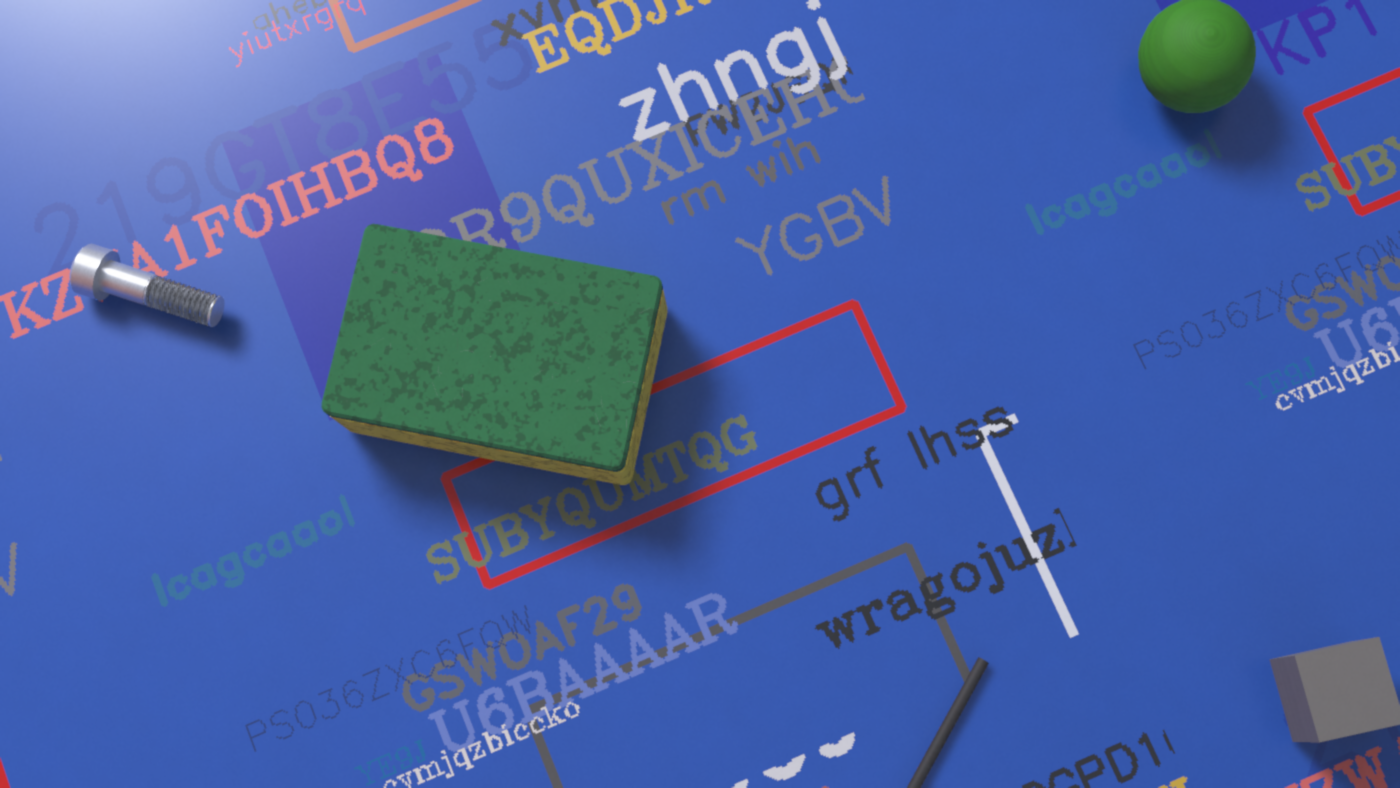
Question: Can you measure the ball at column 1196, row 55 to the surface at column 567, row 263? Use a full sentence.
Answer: The segment joining the ball at column 1196, row 55 and the surface at column 567, row 263 has a length of 22.5 centimetres.

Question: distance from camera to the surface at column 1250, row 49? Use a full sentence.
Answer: The camera is separated from the surface at column 1250, row 49 by 58.5 centimetres.

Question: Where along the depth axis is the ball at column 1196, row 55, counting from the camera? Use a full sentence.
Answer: The ball at column 1196, row 55 is at a depth of 57.9 centimetres.

